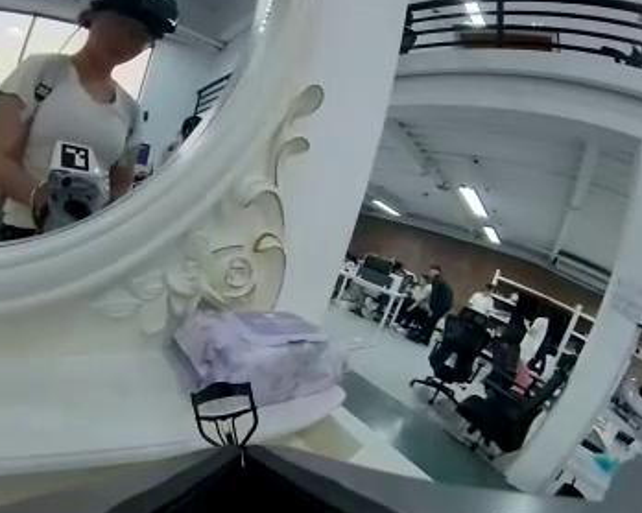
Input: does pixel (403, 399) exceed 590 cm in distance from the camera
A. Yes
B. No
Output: B
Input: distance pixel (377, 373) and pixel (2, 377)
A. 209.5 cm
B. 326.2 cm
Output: B
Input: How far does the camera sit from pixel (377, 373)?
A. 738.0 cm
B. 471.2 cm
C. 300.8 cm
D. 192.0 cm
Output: C
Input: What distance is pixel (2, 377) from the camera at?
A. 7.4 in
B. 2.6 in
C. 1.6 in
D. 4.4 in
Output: D
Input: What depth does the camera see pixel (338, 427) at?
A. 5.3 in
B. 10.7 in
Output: B
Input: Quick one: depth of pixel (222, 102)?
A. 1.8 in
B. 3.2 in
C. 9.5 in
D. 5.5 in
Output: C
